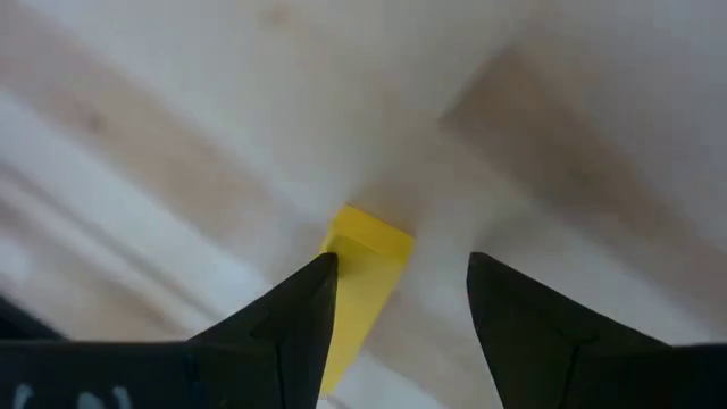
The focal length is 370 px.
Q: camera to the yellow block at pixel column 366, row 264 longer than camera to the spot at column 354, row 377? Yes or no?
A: No.
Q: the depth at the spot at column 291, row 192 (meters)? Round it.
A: 0.12 meters.
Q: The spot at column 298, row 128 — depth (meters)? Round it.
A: 0.11 meters.
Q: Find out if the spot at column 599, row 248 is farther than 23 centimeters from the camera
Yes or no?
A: No.
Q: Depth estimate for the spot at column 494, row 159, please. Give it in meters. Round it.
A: 0.09 meters.
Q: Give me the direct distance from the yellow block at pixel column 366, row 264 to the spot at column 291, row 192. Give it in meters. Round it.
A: 0.03 meters.
